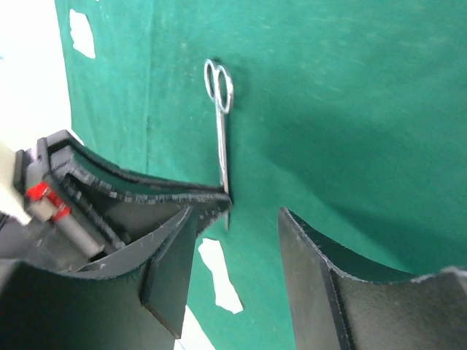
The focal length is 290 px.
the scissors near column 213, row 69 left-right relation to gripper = left
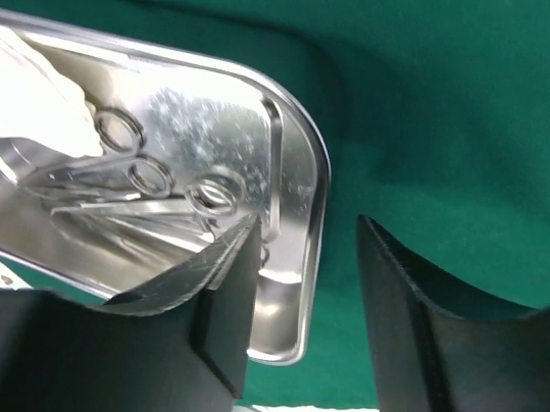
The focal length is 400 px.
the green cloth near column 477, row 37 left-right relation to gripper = right
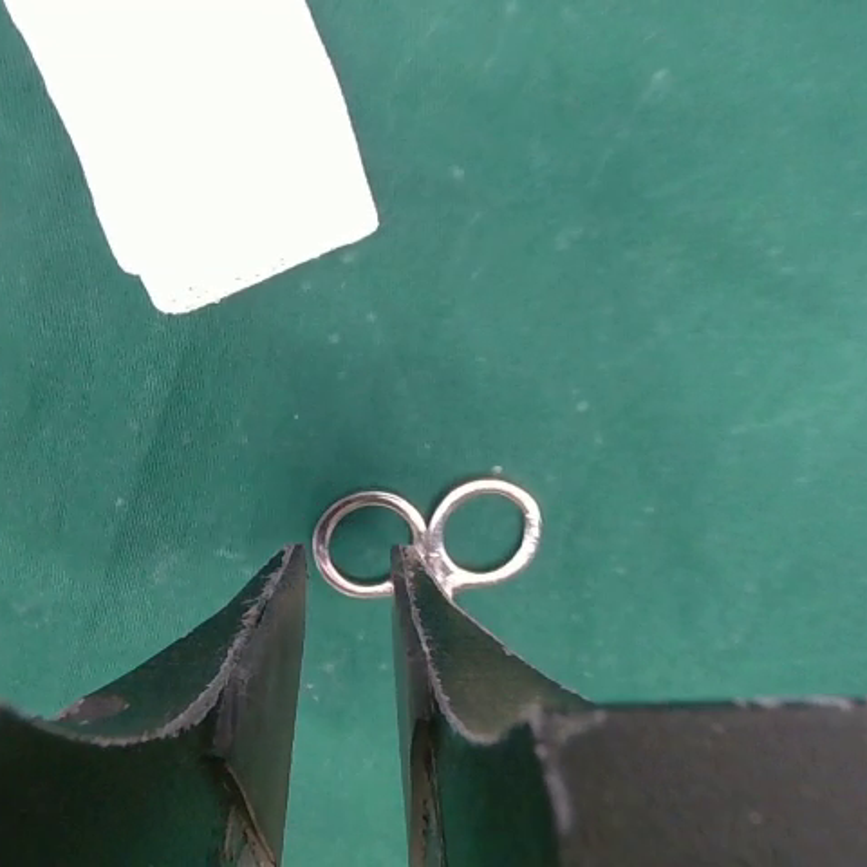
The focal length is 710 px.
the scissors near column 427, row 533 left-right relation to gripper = right
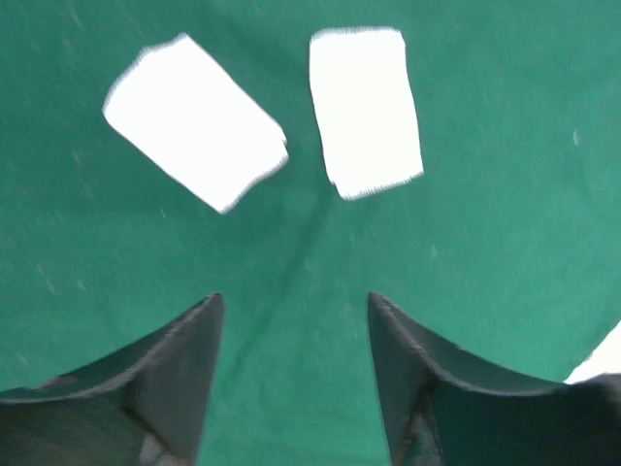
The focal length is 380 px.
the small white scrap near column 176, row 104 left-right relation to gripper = left
